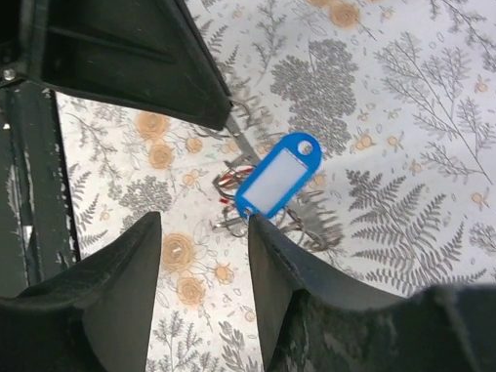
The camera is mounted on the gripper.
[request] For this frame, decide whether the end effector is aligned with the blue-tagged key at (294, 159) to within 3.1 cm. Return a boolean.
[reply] False
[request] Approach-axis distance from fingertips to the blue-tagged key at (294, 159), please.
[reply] Still 3.6 cm.
